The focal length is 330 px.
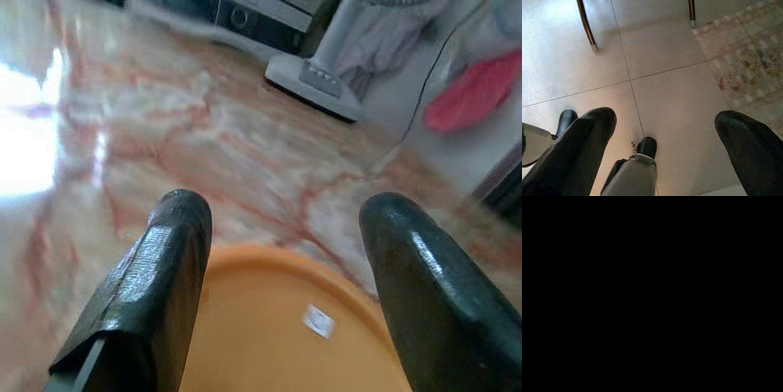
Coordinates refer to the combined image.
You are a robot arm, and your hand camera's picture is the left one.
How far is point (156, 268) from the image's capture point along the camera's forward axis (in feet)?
0.206

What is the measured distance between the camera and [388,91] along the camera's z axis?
93.1 cm

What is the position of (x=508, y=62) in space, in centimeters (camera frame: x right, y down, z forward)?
(52.3, -28.9, 70.9)

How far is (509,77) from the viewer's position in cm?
70.9

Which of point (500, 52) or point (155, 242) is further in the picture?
point (500, 52)

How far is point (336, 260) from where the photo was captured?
0.894ft

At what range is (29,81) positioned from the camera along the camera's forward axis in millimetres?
293

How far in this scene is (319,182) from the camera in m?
0.385

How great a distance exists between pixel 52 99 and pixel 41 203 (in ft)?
0.453

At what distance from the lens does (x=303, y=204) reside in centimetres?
32.7

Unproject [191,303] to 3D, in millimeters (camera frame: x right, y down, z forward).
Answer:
(-17, 25, 78)

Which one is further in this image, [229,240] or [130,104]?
[130,104]

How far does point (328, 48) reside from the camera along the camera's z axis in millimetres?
738

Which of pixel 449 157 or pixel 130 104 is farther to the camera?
pixel 449 157

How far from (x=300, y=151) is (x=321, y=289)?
29.7 cm

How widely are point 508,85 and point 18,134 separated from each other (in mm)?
869

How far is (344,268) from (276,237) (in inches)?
2.39

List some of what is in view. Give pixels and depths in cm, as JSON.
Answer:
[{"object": "small white label", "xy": [319, 320], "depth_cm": 14.9}]
